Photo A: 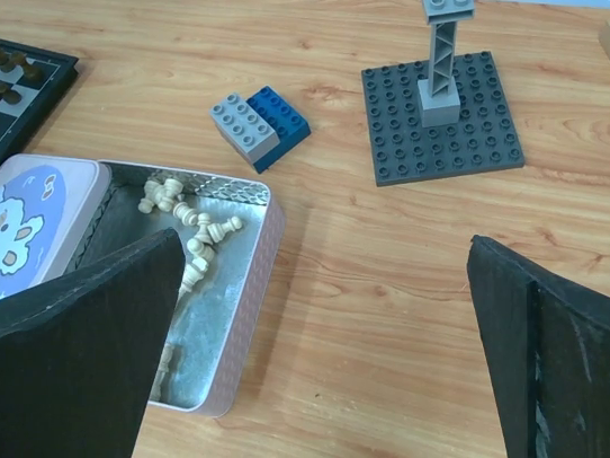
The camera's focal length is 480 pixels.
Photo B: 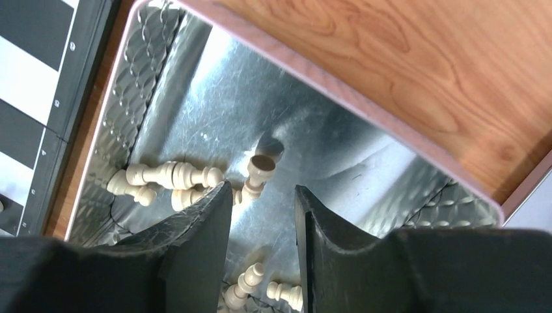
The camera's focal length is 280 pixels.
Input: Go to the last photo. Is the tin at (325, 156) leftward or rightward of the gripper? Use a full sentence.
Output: To bring the tool in line with the tin at (325, 156), nudge it right.
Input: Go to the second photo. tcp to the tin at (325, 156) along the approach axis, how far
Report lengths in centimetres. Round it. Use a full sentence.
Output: For the fingertips to be even with the tin at (325, 156), the arm must advance 2 centimeters.
